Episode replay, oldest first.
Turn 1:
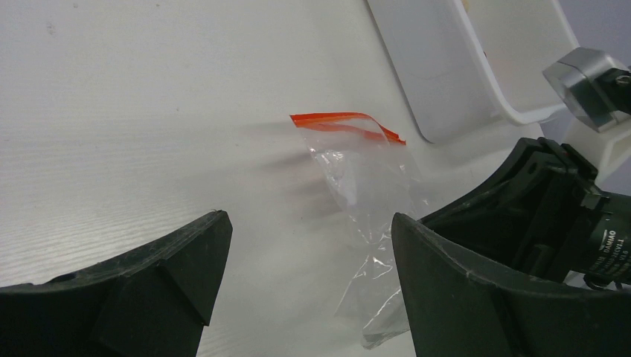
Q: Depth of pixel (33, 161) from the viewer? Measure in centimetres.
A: 26.3
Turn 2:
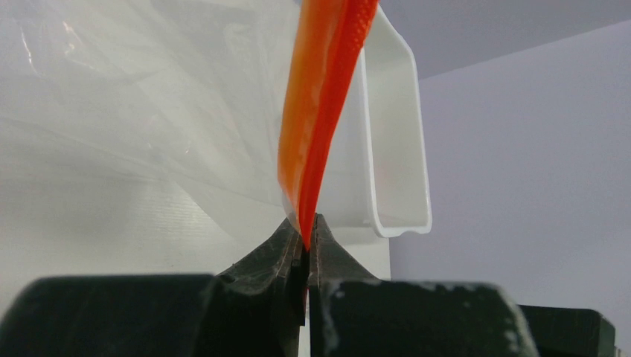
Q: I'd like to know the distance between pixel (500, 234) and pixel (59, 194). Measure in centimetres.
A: 84.2
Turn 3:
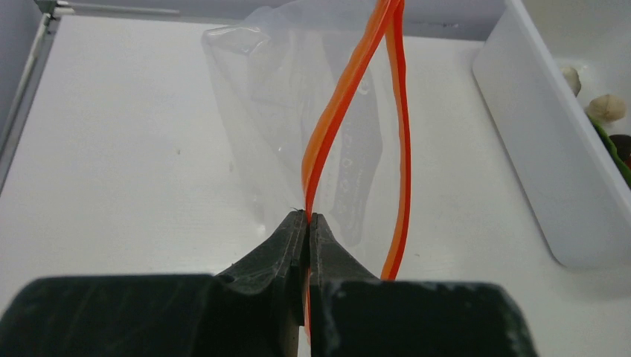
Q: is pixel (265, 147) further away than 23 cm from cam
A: yes
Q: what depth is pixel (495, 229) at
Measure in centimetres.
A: 45.0
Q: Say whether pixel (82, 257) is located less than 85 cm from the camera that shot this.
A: yes
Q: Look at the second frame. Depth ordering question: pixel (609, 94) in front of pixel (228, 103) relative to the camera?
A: no
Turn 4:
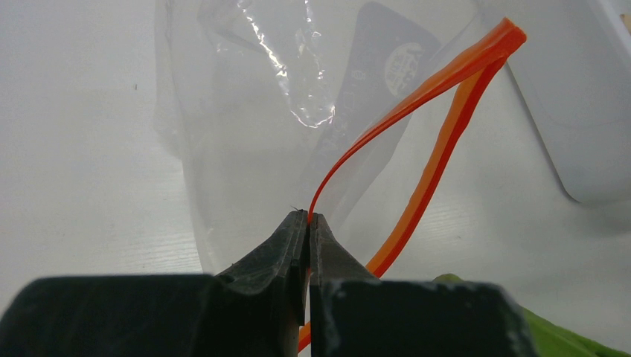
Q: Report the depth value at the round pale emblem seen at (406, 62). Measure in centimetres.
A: 42.4
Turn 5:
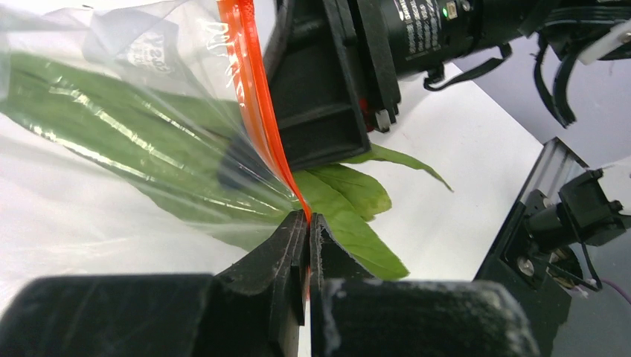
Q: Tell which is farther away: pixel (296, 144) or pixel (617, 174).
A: pixel (617, 174)
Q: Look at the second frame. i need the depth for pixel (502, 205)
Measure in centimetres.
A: 78.8
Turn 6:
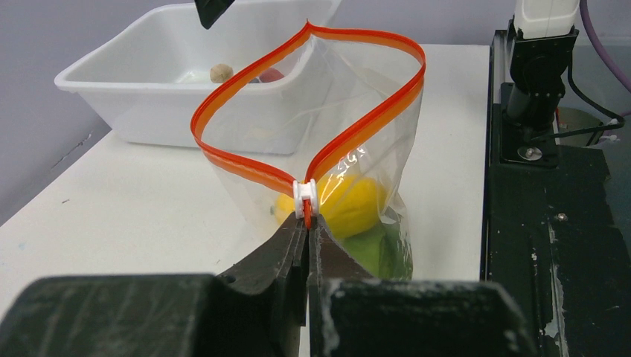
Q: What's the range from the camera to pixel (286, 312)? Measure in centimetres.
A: 7.9
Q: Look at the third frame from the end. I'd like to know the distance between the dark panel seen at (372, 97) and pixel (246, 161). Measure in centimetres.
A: 17.4
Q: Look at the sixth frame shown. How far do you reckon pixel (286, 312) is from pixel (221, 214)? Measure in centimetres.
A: 40.2
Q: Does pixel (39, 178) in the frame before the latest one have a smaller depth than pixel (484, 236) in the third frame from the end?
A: yes
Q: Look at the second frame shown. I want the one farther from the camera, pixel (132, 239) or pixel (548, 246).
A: pixel (548, 246)
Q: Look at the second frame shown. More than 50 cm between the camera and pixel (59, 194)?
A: no
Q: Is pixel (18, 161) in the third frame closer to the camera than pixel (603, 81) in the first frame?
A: no
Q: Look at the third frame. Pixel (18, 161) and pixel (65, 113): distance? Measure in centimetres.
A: 8.2
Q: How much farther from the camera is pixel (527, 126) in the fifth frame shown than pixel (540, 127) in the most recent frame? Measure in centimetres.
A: 25.3
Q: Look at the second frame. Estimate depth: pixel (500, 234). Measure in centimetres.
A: 78.1
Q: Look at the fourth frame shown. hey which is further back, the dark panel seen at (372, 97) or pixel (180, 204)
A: dark panel seen at (372, 97)
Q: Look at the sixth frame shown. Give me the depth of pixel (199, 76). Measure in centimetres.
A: 74.3
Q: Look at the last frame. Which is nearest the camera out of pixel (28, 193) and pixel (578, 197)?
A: pixel (578, 197)
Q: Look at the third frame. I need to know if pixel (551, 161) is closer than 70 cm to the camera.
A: yes
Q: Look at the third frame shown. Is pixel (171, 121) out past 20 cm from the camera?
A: yes
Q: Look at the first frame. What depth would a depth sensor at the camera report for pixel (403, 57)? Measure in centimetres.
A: 47.9
